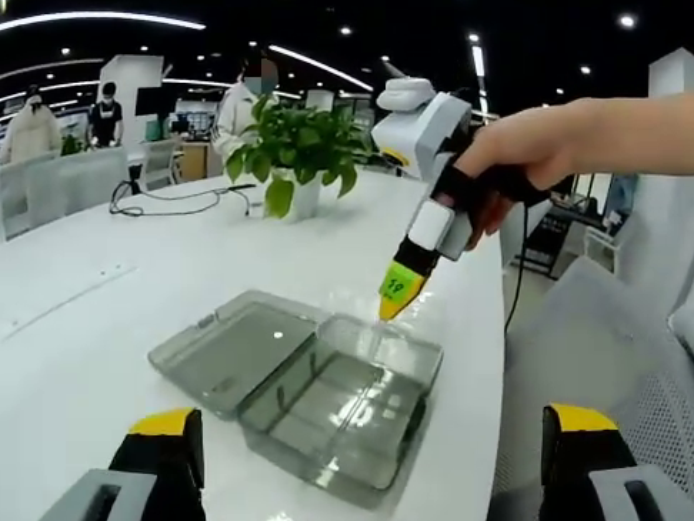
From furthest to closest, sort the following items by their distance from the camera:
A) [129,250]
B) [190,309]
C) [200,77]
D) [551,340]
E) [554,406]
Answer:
[200,77], [129,250], [190,309], [551,340], [554,406]

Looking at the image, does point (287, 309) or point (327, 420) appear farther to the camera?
point (287, 309)

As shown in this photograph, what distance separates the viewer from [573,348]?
0.768ft

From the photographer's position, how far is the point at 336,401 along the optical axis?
0.247 meters

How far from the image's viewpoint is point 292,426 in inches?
8.48

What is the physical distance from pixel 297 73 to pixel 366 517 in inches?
236.68

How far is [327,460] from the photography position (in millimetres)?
189

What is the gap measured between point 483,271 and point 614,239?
223.9cm

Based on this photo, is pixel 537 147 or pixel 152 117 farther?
pixel 152 117

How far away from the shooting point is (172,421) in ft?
0.253

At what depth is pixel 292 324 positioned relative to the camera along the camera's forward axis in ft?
1.006

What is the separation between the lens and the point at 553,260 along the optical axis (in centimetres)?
249.8

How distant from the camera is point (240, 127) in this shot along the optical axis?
4.178 feet

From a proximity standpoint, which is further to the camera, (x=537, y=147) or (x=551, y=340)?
(x=551, y=340)

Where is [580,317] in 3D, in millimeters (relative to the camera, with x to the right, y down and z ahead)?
(252, 58, 250)

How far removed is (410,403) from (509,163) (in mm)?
221

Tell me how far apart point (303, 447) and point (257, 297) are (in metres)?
0.190

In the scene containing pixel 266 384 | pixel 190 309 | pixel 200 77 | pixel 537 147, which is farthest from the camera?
pixel 200 77

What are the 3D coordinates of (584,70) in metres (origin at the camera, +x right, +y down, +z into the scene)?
(3.210, -2.767, 2.554)

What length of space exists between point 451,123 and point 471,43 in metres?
4.511

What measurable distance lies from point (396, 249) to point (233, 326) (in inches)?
15.93

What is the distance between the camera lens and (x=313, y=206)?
75.3 centimetres

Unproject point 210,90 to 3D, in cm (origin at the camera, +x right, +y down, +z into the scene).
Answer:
(-250.0, -308.2, 441.0)
